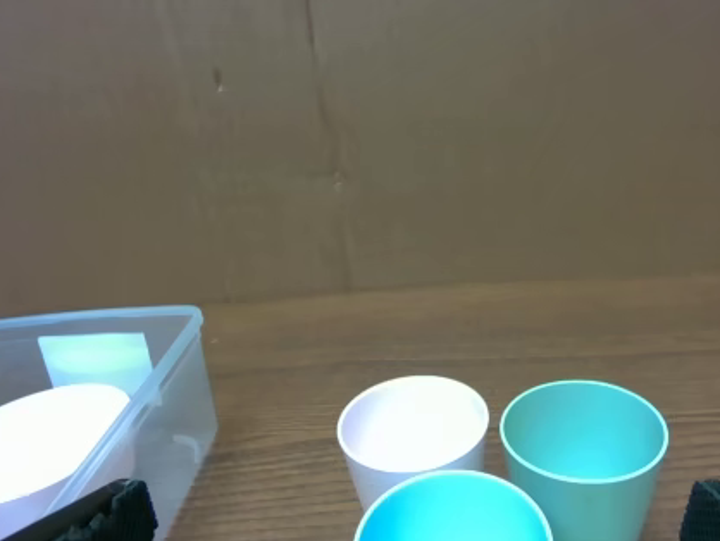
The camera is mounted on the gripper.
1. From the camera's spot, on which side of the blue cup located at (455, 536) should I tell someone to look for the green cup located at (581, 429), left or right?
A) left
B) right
B
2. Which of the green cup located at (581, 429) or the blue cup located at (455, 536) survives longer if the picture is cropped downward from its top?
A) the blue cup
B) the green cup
A
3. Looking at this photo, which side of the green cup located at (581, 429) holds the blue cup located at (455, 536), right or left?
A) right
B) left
B
